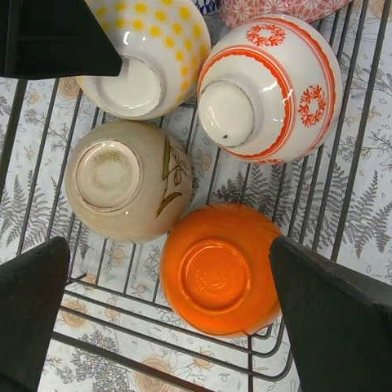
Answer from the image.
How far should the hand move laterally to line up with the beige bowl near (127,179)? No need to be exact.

Left 33 mm.

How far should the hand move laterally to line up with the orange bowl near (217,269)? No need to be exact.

Right 35 mm.

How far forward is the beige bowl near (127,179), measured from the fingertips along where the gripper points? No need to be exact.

108 mm.

